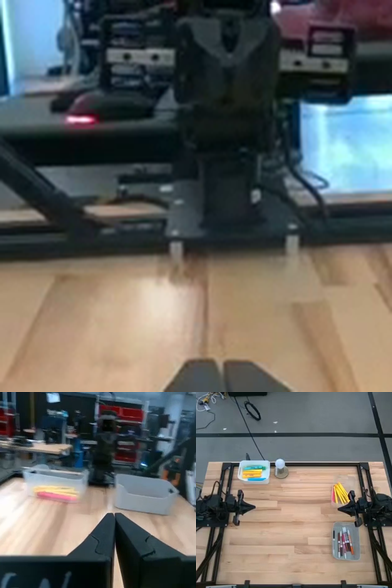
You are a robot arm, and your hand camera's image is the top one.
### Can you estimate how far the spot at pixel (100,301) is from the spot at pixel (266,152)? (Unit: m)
~0.226 meters

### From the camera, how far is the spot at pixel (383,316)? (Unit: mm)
~594 millimeters

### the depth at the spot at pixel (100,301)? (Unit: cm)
~65.7 centimeters

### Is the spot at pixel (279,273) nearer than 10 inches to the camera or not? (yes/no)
no

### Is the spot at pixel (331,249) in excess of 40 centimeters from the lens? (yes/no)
yes

